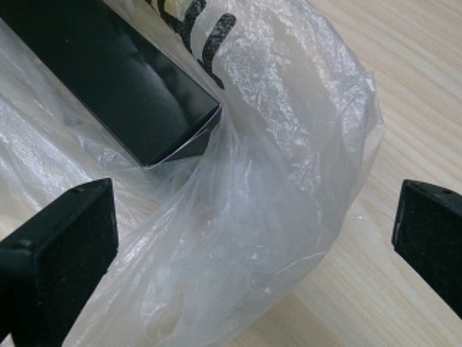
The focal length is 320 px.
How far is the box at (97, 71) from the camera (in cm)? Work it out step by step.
Actual size ≈ 5.2 cm
Edges: (75, 96), (134, 31)
Size in pixels = √((134 - 75)² + (96 - 31)²) = 88 px
Distance = focal length × actual size / size in pixels = 320 × 5.2 / 88 = 18.9 cm
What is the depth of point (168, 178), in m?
0.199
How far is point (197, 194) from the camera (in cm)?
19.4
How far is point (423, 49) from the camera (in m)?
0.222
